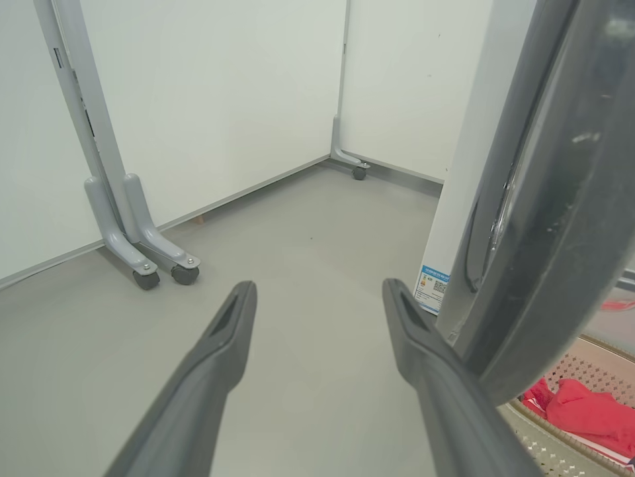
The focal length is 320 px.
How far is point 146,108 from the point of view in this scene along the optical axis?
743 mm

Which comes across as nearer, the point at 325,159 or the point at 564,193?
the point at 564,193

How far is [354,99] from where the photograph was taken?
4.046 feet

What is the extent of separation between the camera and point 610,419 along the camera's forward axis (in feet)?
1.455

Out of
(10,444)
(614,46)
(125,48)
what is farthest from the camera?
(125,48)

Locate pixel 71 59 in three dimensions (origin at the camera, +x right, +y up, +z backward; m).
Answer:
(-0.468, 0.342, -0.606)

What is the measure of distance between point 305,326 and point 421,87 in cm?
86.9

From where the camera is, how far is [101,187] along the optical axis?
2.354 ft

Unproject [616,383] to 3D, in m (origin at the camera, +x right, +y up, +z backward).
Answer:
(0.497, -0.240, -0.503)

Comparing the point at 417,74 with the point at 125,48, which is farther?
the point at 417,74

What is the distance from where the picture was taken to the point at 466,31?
3.004 ft

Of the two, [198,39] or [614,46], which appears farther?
[198,39]

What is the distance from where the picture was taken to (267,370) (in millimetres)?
529

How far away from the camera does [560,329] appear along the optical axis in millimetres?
130

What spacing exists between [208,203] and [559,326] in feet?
3.118

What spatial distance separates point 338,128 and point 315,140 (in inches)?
5.28

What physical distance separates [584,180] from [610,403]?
564mm

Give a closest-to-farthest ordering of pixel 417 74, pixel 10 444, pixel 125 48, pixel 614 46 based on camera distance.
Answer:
pixel 614 46 < pixel 10 444 < pixel 125 48 < pixel 417 74

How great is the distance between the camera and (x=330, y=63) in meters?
1.158

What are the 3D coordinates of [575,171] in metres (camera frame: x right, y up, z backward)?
(0.086, 0.022, -0.105)

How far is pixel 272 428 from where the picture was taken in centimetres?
45.5

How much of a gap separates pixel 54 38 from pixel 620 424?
1138 mm

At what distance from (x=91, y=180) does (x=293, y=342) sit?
22.36 inches
